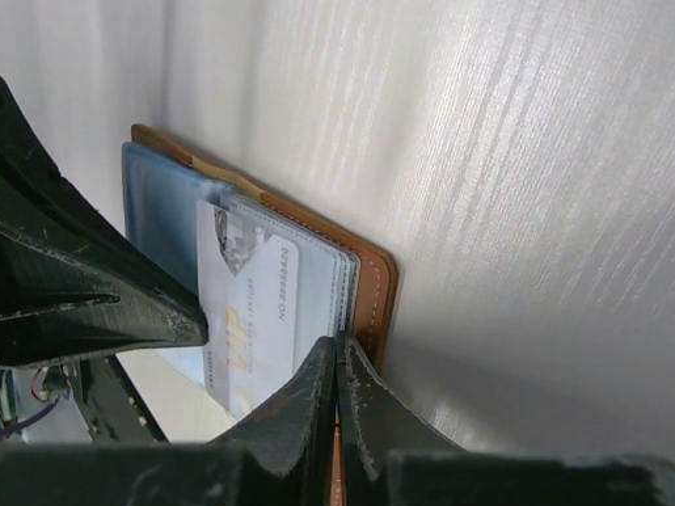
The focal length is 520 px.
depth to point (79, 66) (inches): 11.5
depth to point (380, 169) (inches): 5.1
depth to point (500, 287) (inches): 4.3
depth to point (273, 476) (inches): 1.6
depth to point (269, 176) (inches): 6.7
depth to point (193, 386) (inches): 10.1
